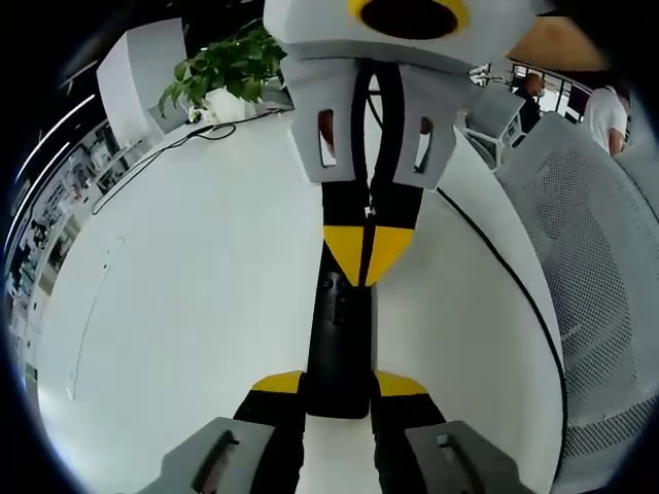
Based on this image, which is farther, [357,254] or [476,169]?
[476,169]

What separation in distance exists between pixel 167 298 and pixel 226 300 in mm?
74

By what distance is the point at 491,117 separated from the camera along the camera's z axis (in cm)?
89.3

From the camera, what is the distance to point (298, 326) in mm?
147

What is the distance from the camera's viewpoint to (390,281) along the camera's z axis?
16.4 cm

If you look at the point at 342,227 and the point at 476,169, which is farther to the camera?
the point at 476,169

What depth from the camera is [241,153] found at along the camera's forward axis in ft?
1.05

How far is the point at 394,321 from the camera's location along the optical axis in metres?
0.15

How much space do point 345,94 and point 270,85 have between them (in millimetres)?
613

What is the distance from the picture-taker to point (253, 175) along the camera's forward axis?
264 millimetres

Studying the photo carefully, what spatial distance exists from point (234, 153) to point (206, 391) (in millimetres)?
370

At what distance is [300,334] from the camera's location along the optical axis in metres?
0.14

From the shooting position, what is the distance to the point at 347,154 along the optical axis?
85mm

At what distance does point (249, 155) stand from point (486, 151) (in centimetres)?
137.8

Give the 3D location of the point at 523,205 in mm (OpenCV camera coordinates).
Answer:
(364, -112, 309)

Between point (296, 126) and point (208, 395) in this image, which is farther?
point (208, 395)

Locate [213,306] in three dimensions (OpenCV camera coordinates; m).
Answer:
(-0.105, 0.037, 0.156)
